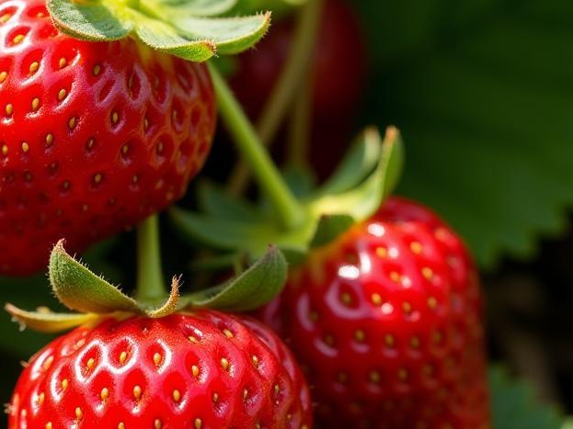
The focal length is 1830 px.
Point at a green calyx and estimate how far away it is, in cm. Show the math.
Position in the image: (123, 306)
Endpoints: (7, 306), (284, 283)
Apparent span = sqrt((284 - 7)**2 + (306 - 283)**2) = 278 px
Physical span ~ 2.9 cm
Distance from the camera = focal length * physical span / apparent span = 1830 * 2.9 / 278 = 19.1 cm
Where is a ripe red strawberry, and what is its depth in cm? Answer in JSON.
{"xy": [78, 91], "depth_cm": 18.8}
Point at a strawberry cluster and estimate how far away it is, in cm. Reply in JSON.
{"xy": [116, 365], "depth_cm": 18.7}
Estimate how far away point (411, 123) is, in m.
0.286
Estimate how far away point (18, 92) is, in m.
0.190
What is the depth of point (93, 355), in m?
0.189
